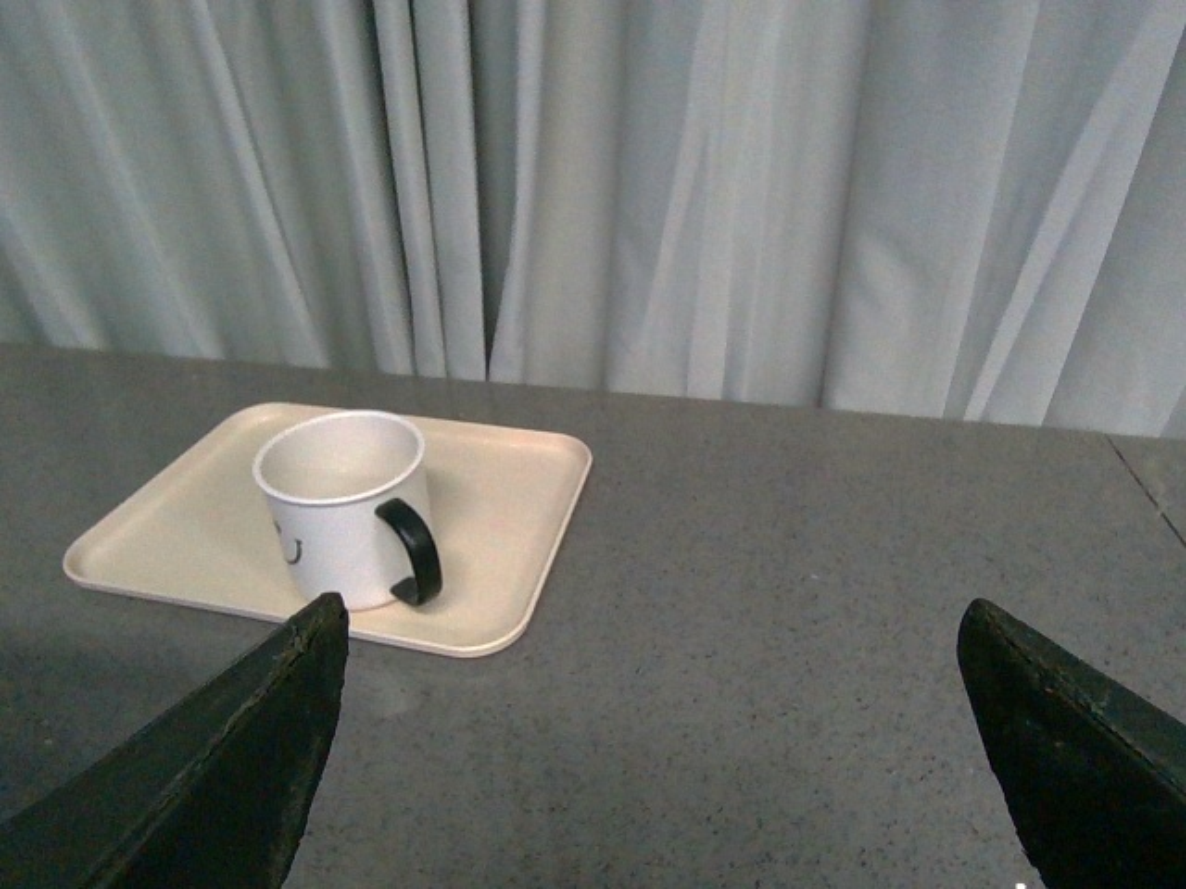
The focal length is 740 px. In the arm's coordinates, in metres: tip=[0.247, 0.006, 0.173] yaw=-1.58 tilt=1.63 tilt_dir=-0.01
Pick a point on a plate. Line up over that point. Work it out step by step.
Plate: at (503, 499)
Going straight down, the gripper lands: below the image
Error right in the image ≈ -0.077 m
Error up in the image ≈ 0.375 m
Image right, in the arm's axes = (cos(yaw), sin(yaw)) = (cos(-1.58), sin(-1.58)) = (-0.009, -1.000)
Image up, in the arm's axes = (-sin(yaw), cos(yaw)) = (1.000, -0.009)
Move = error right × image right + error up × image up = -0.077 × (-0.009, -1.000) + 0.375 × (1.000, -0.009) = (0.376, 0.074) m
Target = tip + move = (0.247, 0.006) + (0.376, 0.074) = (0.623, 0.080) m
Distance to move = √(0.376² + 0.074²) = 0.383 m
Lined up already (within 0.02 m)? 0.383 ≥ 0.02, so no
